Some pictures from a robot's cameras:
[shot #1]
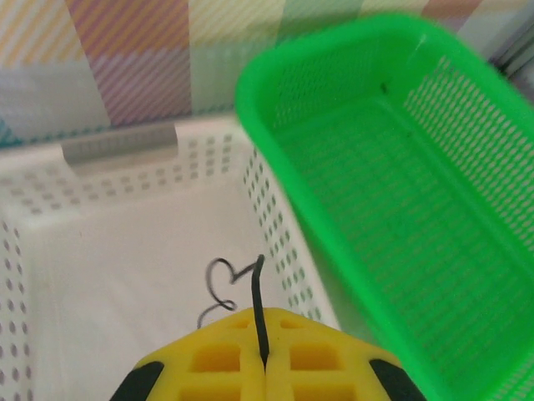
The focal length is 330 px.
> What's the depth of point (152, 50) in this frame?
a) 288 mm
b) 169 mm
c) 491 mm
a)
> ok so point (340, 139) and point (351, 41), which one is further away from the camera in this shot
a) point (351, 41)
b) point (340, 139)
b)
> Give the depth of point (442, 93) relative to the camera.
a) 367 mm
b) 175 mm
a)
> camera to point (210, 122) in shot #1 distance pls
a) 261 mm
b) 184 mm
a)
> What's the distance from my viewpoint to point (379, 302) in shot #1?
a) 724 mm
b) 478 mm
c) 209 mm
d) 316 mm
c)
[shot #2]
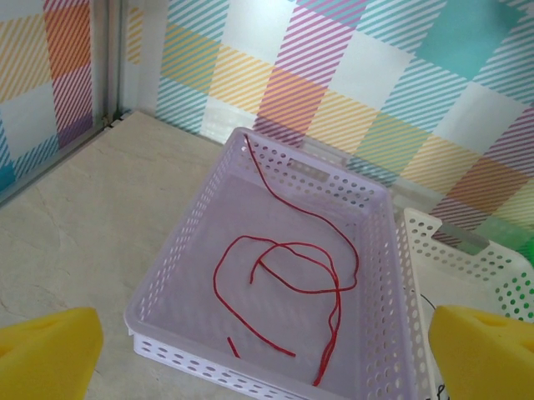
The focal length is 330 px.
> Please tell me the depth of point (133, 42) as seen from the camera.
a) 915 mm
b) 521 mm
b)
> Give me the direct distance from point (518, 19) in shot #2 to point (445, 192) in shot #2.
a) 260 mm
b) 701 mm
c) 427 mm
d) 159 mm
a)
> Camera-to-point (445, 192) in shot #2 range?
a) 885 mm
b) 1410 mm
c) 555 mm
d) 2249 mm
c)
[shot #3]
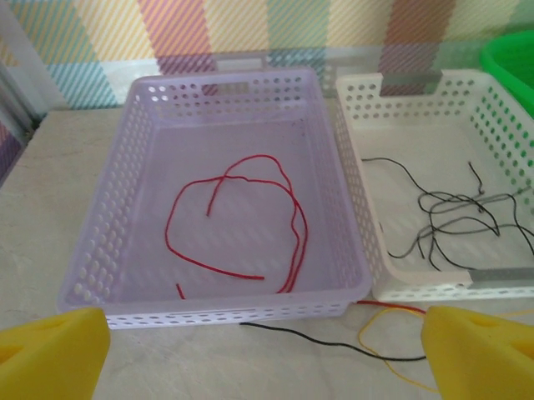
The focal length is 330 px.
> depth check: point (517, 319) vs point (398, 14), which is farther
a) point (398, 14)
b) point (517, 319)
a)
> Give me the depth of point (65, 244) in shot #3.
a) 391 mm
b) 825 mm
a)
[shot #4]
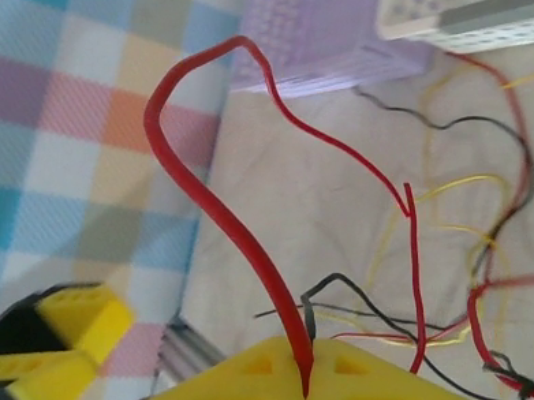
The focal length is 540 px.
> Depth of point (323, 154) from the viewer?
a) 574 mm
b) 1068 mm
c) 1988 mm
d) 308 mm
a)
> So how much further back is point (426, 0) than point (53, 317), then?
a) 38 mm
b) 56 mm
b)
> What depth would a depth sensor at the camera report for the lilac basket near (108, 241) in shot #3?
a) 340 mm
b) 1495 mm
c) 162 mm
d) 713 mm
a)
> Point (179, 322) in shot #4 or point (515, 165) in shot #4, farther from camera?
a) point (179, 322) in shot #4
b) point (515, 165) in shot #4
a)
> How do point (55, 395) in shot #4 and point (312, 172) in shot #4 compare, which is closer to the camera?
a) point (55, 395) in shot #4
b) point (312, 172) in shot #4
a)
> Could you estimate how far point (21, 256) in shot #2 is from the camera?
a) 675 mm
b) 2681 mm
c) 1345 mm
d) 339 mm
d)
